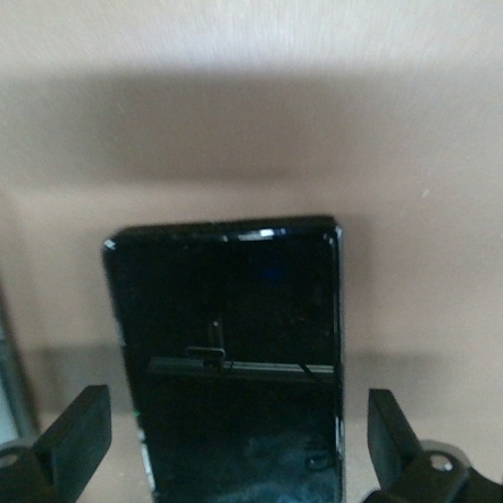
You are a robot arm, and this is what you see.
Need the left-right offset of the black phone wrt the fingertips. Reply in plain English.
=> With respect to the gripper tips, the lateral displacement of the black phone is 0.4 centimeters to the left.
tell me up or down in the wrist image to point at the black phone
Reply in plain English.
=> To point straight at the black phone, the robot's hand shifts in its camera picture up.
